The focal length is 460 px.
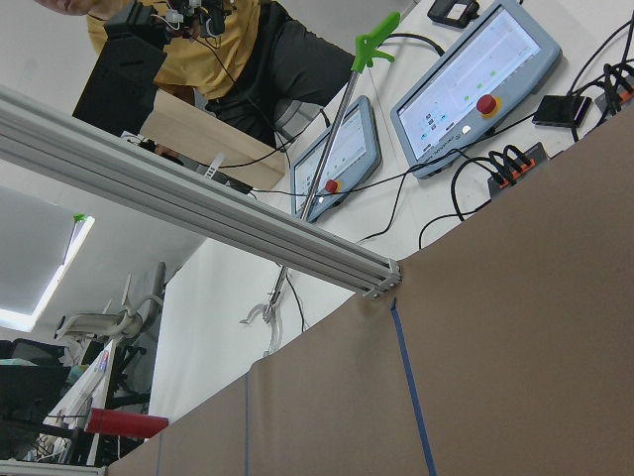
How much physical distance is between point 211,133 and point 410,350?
0.853m

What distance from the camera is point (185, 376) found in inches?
54.64

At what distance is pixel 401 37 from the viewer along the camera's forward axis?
3.534ft

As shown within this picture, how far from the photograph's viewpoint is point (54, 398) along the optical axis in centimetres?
203.8

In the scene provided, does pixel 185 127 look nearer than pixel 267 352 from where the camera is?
No

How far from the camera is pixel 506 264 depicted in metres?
0.532

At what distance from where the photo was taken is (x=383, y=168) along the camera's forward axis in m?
0.961

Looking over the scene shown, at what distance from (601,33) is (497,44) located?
0.531 ft

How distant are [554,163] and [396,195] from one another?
1.274 ft

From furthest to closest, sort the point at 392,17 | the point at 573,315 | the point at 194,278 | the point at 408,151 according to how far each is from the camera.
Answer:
the point at 194,278
the point at 392,17
the point at 408,151
the point at 573,315

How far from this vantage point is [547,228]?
1.663 ft

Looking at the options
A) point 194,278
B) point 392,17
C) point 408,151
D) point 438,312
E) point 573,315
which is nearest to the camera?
point 573,315

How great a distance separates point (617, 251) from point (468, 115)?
396 mm

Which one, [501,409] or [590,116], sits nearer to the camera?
[501,409]

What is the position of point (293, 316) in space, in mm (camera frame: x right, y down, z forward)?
(-55, 182, 1038)

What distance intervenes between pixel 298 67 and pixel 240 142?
0.334 meters

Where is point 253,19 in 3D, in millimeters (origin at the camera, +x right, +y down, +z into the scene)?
(-210, -701, 1478)

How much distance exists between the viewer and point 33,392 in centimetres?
196.9

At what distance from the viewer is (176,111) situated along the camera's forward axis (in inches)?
45.87

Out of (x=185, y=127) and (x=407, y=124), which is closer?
(x=407, y=124)

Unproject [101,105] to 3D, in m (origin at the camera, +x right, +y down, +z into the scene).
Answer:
(-0.522, -0.315, 1.103)

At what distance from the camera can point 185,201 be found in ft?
1.619

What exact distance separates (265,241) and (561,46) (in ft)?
1.802
